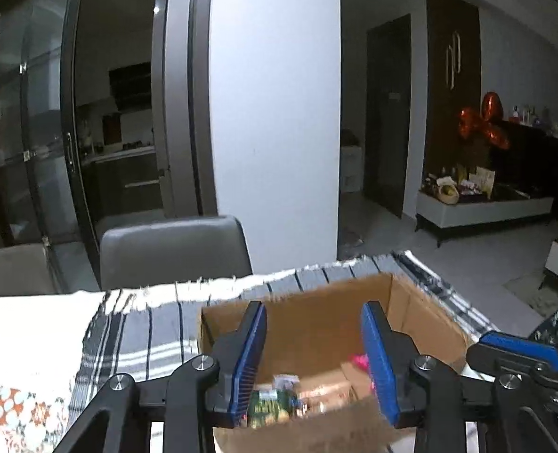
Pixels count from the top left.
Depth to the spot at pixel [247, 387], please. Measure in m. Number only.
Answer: 0.082
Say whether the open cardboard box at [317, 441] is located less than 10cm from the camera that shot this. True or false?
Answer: False.
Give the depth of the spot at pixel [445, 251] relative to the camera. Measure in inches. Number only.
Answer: 80.5
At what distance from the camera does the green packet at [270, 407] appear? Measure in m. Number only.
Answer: 0.290
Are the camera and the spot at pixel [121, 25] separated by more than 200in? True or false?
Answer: False.
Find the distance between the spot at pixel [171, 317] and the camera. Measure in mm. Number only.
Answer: 490
